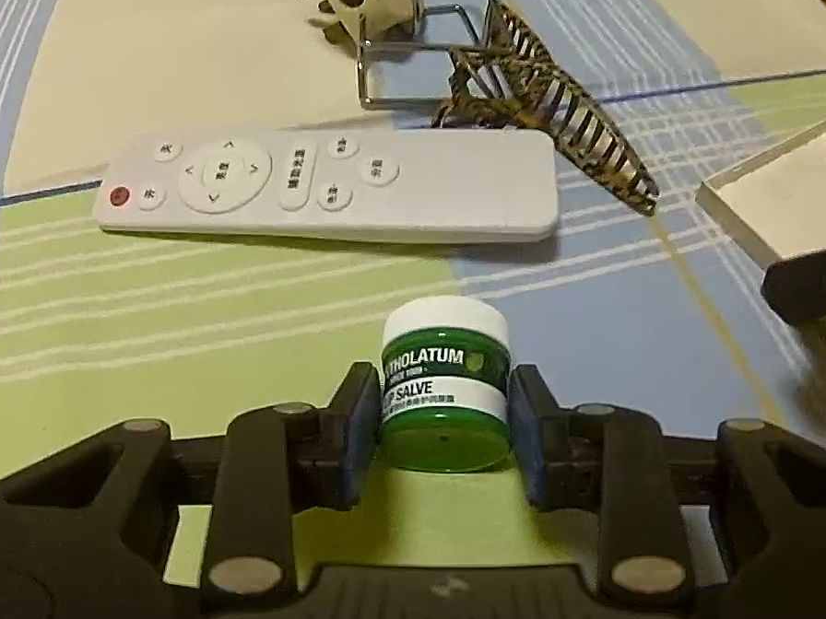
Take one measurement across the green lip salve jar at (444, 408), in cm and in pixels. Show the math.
Physical span ~ 4.0 cm
Opposite edges: (444, 296), (444, 472)
Span in pixels = 472 - 296 = 176 px
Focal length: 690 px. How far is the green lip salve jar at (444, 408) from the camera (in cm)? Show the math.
Distance = focal length * physical span / span in pixels = 690 * 4.0 / 176 = 15.7 cm
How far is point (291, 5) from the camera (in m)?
0.289
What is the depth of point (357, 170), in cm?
20.4
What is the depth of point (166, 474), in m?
0.088
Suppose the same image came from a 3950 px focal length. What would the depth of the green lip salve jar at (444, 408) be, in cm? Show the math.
Distance = focal length * physical span / span in pixels = 3950 * 4.0 / 176 = 89.8 cm
